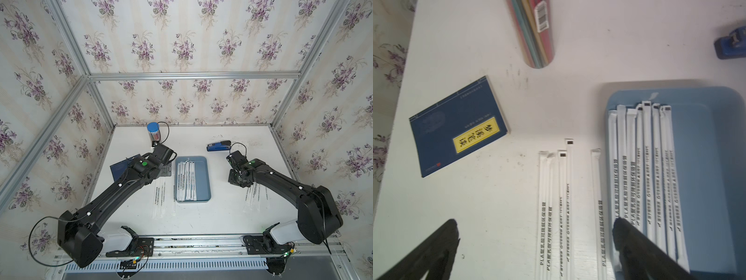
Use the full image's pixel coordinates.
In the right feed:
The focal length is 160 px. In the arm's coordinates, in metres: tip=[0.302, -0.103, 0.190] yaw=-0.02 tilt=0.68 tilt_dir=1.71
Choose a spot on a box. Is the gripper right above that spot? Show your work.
Box: at (710, 181)
Going straight down, the gripper lands at: (552, 191)
Gap right in the image: about 0.242 m
Gap up in the image: about 0.017 m
Image right, in the arm's axes = (cos(yaw), sin(yaw)) = (cos(-0.02), sin(-0.02)) = (1.000, -0.020)
Image up, in the arm's axes = (-sin(yaw), cos(yaw)) = (0.020, 1.000)
Move = gap right * image right + gap up * image up = 0.242 * (1.000, -0.020) + 0.017 * (0.020, 1.000) = (0.242, 0.012) m
Goal = tip + move = (0.302, -0.103) + (0.242, 0.012) = (0.544, -0.091) m
Distance to move = sqrt(0.242^2 + 0.012^2) = 0.242 m
Lined up (within 0.02 m)? 0.242 >= 0.02, so no
